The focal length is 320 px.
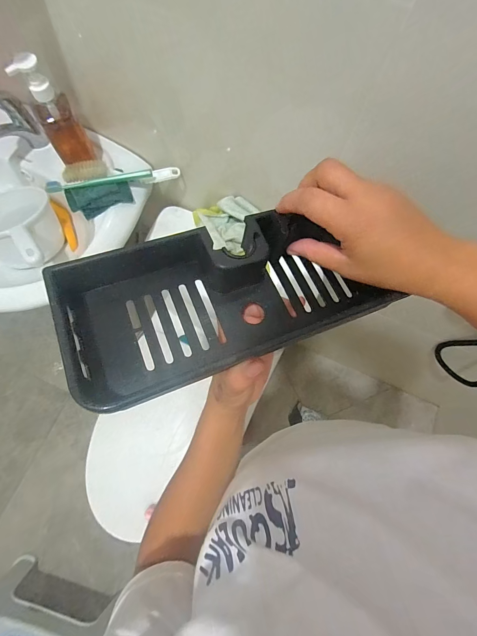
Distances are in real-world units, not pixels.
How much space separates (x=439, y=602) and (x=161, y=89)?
0.750 metres

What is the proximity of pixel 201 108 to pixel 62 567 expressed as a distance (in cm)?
148.0

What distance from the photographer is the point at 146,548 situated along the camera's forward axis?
0.325 meters

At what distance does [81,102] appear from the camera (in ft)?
1.904

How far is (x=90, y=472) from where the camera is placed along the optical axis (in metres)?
0.805

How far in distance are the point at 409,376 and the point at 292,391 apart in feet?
1.644

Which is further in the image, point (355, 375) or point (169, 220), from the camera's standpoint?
point (355, 375)

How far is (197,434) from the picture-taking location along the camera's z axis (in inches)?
13.20

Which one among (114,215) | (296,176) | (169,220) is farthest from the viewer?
(169,220)

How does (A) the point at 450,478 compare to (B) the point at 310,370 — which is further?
(B) the point at 310,370

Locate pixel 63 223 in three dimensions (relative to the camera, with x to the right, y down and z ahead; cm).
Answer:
(-36.5, -19.9, 65.6)

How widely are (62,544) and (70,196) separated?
1227 millimetres

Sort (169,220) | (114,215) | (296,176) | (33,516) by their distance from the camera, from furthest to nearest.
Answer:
(33,516) > (169,220) > (296,176) > (114,215)

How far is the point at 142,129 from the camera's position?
0.620 meters

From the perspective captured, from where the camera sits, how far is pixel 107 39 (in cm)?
53.0

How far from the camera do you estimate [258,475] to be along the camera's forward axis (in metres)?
0.250

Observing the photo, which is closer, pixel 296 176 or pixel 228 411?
pixel 228 411

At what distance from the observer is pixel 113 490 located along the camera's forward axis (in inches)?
31.95

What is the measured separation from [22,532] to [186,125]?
1402 millimetres

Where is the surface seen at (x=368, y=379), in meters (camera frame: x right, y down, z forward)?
(0.535, 0.251, 1.341)

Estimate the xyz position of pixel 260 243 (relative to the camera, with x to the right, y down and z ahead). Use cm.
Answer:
(1.8, -6.2, 26.0)

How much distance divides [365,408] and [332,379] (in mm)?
168

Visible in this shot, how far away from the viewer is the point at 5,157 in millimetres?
608
